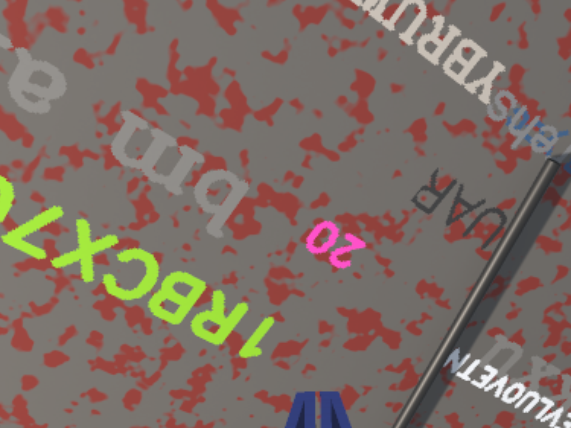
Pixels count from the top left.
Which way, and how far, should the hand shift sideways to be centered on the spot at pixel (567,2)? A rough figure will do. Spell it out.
right by six centimetres
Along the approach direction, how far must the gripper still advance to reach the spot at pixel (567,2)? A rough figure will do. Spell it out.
seven centimetres
